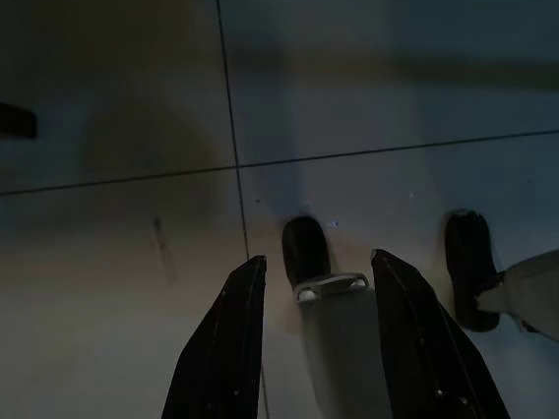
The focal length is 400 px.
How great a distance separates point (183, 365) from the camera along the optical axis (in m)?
0.076

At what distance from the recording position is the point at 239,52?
65.1 cm

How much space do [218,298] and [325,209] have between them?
569 millimetres

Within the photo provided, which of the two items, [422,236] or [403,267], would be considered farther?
[422,236]

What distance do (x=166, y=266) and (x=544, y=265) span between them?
52.7 cm

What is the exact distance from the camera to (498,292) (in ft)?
1.815

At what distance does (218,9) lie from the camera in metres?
0.651

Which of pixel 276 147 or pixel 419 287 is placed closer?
pixel 419 287

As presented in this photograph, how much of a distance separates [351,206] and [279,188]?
0.399 feet

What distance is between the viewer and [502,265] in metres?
0.667

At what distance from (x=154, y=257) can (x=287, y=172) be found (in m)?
0.259

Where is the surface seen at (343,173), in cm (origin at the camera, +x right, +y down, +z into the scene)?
(10.5, -5.9, 65.4)

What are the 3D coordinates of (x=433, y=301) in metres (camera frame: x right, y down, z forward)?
(0.033, 0.020, 0.084)

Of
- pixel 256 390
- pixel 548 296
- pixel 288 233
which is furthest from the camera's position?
pixel 288 233

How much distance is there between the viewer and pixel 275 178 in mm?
653

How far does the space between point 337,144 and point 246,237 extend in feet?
0.698

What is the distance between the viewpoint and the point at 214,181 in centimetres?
65.4

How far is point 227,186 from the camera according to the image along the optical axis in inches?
25.74

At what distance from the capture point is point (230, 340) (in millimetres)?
76

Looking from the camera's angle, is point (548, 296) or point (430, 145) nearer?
point (548, 296)

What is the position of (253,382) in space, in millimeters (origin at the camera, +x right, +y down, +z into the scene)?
(-5, 33, 75)

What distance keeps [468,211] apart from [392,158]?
0.519ft

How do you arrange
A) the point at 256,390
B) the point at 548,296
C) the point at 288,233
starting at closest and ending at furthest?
the point at 256,390 < the point at 548,296 < the point at 288,233
